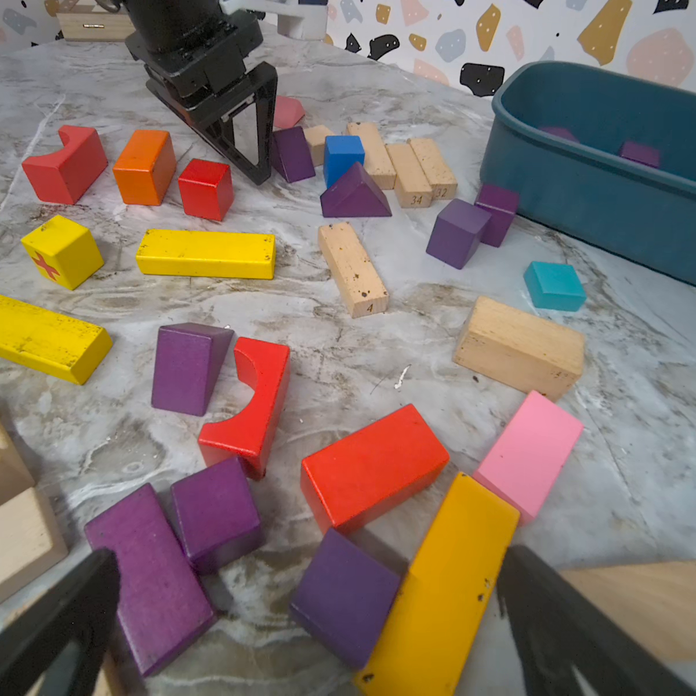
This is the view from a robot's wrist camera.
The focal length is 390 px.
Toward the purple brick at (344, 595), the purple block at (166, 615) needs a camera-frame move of 6 centimetres right, 1 centimetre up and 1 centimetre back.
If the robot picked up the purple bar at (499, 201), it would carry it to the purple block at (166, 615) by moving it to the left in the frame.
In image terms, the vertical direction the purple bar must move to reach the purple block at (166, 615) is down.
